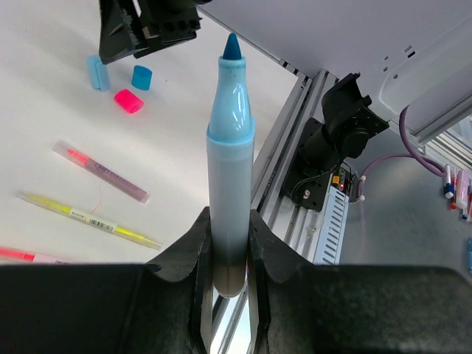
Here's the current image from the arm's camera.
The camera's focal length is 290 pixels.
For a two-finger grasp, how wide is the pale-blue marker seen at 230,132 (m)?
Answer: 0.013
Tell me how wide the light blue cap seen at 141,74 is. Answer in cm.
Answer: 2.5
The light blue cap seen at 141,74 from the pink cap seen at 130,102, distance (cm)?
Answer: 5.0
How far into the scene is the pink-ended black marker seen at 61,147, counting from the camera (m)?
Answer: 0.330
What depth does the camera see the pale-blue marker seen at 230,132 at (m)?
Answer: 0.078
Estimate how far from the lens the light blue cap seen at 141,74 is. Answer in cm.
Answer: 40.7
